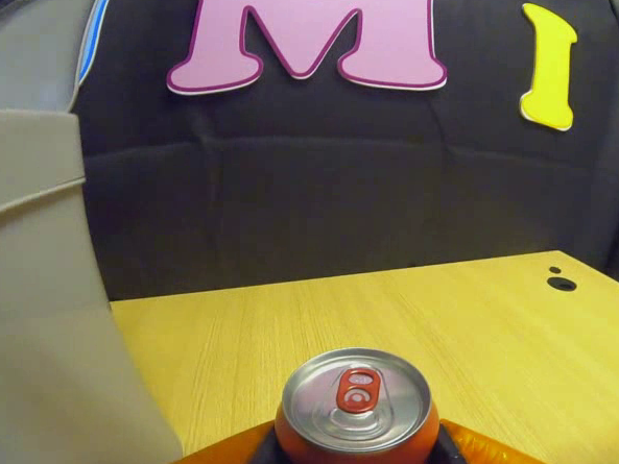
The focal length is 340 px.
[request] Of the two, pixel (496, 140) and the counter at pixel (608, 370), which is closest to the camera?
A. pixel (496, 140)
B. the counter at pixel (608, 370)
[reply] B
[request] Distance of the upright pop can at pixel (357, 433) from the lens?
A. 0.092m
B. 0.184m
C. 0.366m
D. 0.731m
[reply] A
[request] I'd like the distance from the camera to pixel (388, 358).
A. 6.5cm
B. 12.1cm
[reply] B
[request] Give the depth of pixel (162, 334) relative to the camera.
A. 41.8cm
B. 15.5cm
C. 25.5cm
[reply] A
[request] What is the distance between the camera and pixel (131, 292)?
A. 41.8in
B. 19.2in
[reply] B
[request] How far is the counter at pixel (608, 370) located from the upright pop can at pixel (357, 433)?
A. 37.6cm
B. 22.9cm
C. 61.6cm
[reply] A
